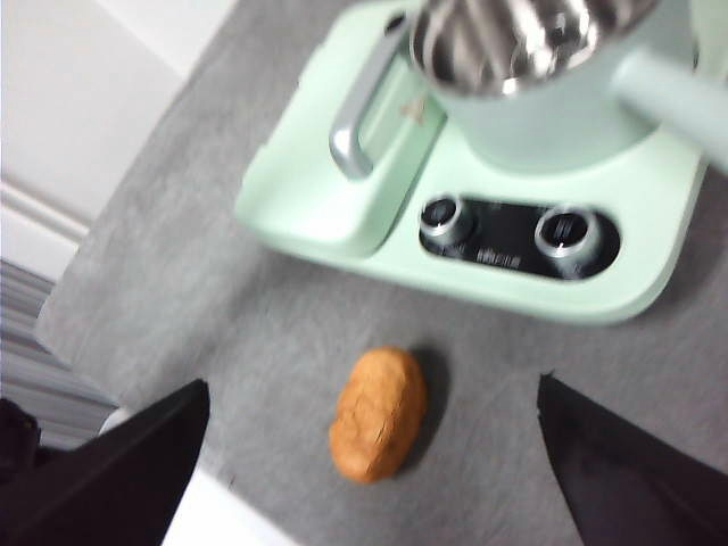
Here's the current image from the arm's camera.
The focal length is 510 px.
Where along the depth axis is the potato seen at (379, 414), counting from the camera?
about 13.3 inches

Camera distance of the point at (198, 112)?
about 32.2 inches

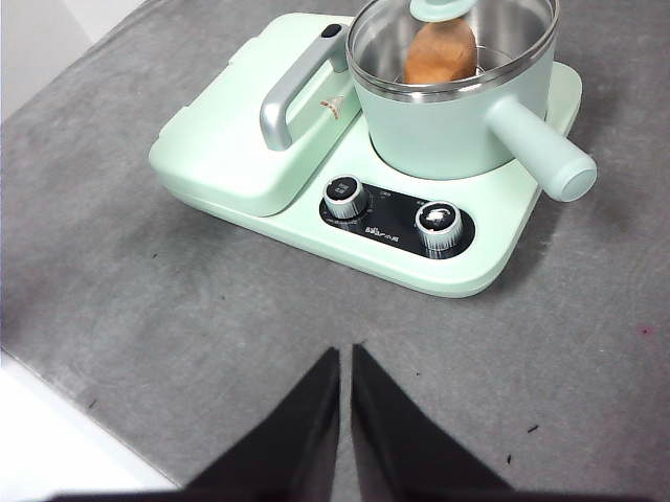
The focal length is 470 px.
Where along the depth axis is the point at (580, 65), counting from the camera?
about 19.8 inches

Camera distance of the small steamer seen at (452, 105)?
about 12.7 inches

